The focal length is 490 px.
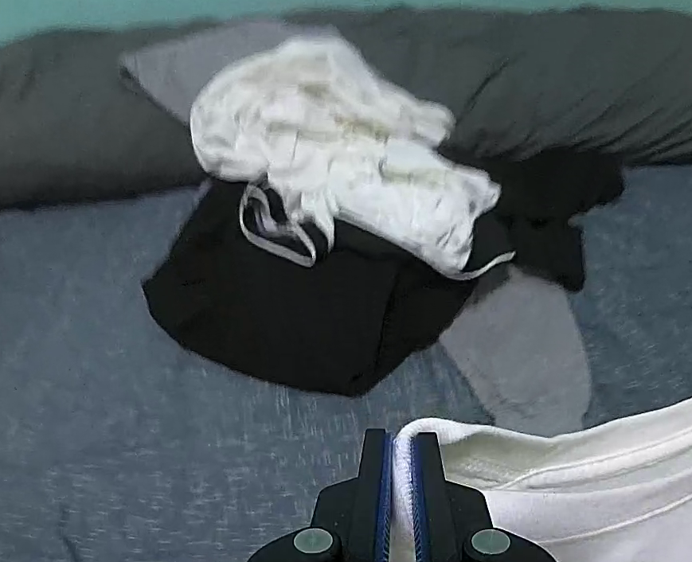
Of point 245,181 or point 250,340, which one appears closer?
point 250,340

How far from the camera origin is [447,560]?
0.229 ft

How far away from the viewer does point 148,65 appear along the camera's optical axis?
22.09 inches

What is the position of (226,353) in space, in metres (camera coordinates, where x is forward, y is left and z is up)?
(0.414, 0.104, -0.061)

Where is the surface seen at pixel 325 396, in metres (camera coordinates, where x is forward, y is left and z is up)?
(0.394, 0.018, -0.094)

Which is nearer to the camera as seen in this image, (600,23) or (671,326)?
(671,326)

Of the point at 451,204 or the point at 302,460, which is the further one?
the point at 451,204

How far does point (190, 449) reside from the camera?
36.2 centimetres

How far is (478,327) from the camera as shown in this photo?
1.423 ft

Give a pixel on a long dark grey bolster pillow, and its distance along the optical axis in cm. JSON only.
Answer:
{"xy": [635, 90], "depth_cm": 60.3}

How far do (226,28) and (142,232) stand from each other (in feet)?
0.979

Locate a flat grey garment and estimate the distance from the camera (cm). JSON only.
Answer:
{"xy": [516, 345], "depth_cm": 41.9}

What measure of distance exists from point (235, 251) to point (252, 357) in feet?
0.346

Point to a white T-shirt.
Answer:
(651, 488)

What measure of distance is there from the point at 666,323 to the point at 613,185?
0.761ft

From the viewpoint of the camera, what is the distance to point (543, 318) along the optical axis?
0.442 m

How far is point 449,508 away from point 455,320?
36.6 cm

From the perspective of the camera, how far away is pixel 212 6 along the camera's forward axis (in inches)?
28.33

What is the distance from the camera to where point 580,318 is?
1.458ft

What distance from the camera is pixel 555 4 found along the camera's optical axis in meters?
0.773
